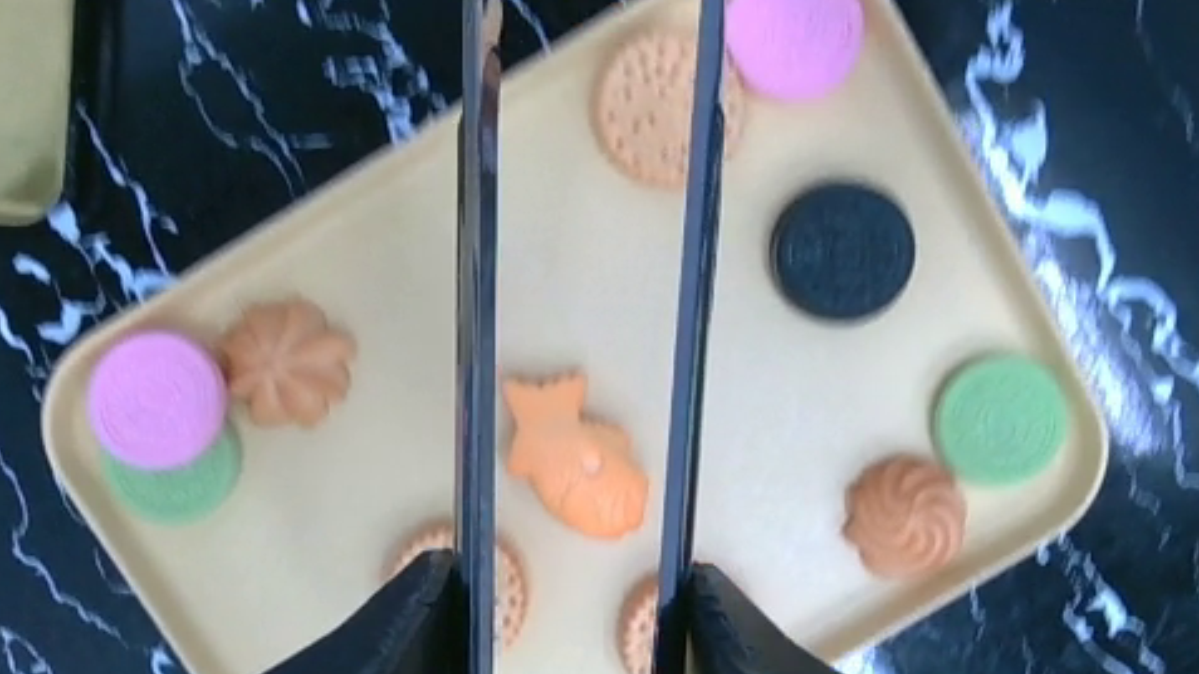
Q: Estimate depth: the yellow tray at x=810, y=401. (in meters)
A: About 0.332 meters.
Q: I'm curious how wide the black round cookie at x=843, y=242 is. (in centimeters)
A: 4.5 centimeters, roughly.
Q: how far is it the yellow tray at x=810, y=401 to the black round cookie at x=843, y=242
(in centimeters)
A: Straight line: 5.3 centimeters.
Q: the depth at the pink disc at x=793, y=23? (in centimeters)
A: 30.9 centimeters.
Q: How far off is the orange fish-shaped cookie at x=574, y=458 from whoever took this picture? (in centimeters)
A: The orange fish-shaped cookie at x=574, y=458 sits about 31.8 centimeters away.
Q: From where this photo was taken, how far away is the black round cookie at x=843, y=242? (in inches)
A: Maybe 12.4 inches.
